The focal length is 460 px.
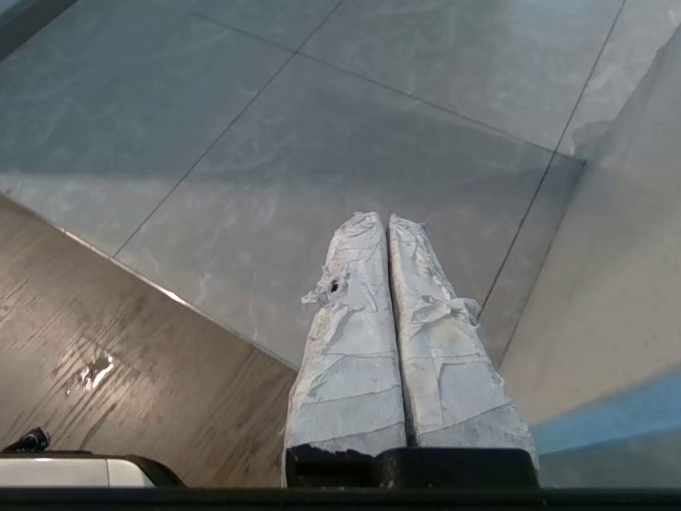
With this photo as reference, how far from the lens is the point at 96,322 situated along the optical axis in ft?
2.491

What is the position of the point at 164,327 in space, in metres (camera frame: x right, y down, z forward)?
(-0.287, 0.118, 0.752)

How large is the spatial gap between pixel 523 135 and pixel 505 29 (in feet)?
1.054

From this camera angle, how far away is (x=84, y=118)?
97.8 cm

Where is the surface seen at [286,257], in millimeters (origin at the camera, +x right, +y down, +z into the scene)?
(-94, 3, 804)

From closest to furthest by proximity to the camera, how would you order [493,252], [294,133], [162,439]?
[162,439] < [493,252] < [294,133]

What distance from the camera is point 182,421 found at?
2.244 ft

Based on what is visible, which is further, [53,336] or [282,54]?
[282,54]

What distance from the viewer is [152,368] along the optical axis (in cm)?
72.2

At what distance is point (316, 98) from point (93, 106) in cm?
48.4

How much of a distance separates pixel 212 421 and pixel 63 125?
71.3cm

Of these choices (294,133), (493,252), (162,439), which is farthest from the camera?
(294,133)

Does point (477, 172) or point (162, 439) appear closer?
point (162, 439)

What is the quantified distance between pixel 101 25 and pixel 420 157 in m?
0.863

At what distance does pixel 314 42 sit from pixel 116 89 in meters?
0.455

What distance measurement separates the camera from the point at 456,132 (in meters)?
0.931

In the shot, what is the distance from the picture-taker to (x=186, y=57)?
105.6 cm

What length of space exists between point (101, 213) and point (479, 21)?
3.083 feet

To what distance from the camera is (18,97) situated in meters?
1.017

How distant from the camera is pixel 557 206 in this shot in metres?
0.840

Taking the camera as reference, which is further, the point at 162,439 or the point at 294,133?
the point at 294,133

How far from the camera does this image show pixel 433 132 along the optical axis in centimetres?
93.2

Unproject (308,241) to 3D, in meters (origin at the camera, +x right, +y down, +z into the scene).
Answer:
(-0.056, -0.024, 0.819)
